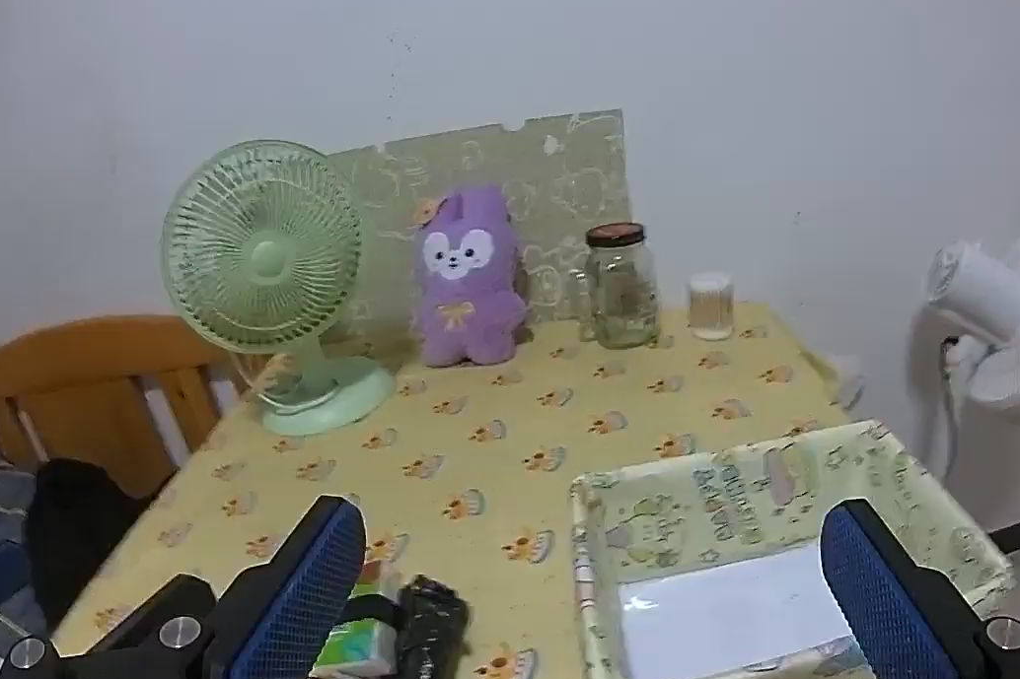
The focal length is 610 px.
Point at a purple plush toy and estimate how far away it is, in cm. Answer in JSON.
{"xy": [467, 315], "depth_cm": 72.4}
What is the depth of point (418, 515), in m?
0.477
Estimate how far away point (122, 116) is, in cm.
68.9
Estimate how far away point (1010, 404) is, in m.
0.662
